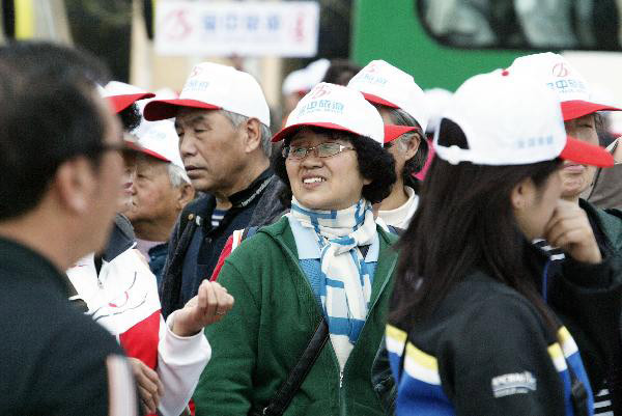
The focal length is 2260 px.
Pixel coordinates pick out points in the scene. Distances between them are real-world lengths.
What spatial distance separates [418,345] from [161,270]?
588 cm

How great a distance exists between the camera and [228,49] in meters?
23.9

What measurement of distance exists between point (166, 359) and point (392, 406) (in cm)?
79

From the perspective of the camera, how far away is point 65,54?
375cm

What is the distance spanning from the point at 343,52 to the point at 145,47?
14.1 ft

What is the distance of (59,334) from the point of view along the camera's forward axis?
3535 millimetres

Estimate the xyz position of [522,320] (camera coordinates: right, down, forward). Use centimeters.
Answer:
(46, 24, 486)

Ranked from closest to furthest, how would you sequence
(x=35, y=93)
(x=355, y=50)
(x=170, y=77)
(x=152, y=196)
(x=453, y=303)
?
(x=35, y=93), (x=453, y=303), (x=152, y=196), (x=355, y=50), (x=170, y=77)

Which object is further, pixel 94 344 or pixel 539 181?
pixel 539 181

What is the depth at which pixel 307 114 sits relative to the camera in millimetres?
7805

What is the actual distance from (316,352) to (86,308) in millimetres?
824

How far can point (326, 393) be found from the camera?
23.2 feet

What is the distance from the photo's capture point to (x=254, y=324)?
7.18 m

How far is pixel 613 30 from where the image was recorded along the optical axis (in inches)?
829

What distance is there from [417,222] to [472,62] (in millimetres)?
15736

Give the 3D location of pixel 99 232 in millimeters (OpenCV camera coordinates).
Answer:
(-358, 42, 3811)

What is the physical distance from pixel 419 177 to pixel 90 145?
7933 mm

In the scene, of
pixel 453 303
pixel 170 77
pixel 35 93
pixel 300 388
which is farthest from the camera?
pixel 170 77

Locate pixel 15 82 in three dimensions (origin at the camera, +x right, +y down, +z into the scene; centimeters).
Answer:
(-47, -20, 355)

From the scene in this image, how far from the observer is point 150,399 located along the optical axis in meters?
6.59

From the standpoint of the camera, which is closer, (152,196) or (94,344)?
(94,344)

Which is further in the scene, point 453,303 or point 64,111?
point 453,303

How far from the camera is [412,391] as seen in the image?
16.9ft
